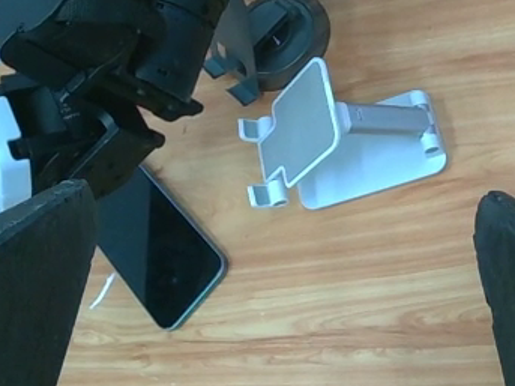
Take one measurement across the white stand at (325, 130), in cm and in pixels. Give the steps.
Physical size ~ 12.3 cm
Opposite edges: (260, 150), (429, 100)
Apparent size = sqrt((429 - 260)**2 + (150 - 100)**2) = 176 px
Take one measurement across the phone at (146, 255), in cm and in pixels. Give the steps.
Physical size ~ 7.2 cm
Opposite edges: (122, 277), (190, 218)
Apparent size = sqrt((190 - 122)**2 + (277 - 218)**2) = 90 px
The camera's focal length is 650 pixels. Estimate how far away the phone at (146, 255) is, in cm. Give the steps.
Distance = focal length * physical size / apparent size = 650 * 7.2 / 90 = 52.0 cm
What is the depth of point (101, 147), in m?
0.36
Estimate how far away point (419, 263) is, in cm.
43.2
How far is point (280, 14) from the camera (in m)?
0.52
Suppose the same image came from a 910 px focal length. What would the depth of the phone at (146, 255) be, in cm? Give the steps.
Distance = focal length * physical size / apparent size = 910 * 7.2 / 90 = 72.8 cm
